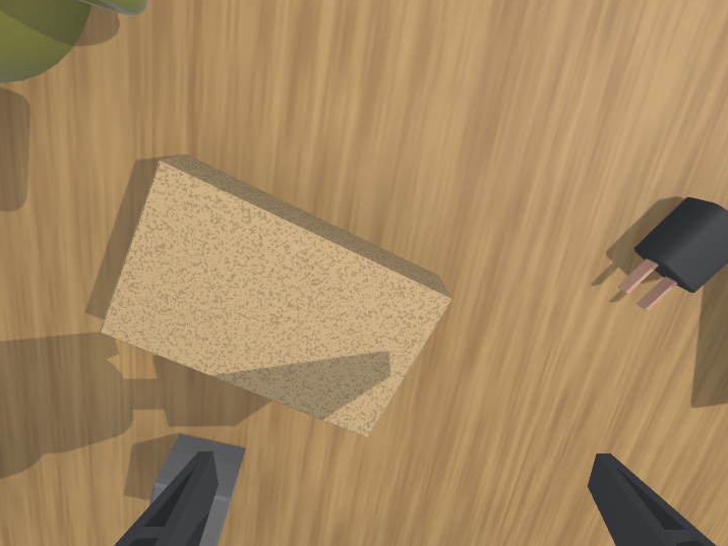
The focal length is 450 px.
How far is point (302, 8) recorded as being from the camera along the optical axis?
0.159 m

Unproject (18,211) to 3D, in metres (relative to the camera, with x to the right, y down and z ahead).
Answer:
(-0.139, -0.025, 0.180)

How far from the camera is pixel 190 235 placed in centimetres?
15.7

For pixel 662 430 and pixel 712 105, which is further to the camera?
pixel 662 430

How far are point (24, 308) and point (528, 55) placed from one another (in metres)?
0.232

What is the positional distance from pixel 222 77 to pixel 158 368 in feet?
0.428

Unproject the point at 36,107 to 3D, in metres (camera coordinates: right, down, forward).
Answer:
(-0.123, -0.062, 0.167)

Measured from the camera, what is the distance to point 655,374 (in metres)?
0.215

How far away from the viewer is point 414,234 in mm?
188

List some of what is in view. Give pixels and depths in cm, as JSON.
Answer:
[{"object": "box", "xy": [270, 297], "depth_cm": 16.6}, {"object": "plug", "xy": [682, 250], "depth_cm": 17.2}]

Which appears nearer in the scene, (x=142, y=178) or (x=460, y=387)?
(x=142, y=178)

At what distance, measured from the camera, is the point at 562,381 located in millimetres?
215

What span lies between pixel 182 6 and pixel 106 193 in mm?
77

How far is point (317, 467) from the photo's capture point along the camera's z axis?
0.227m

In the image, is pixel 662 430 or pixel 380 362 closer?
pixel 380 362

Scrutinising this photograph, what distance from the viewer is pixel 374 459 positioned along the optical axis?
0.743 ft

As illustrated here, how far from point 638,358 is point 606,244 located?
2.43 inches

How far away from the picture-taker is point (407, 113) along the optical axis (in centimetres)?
17.2
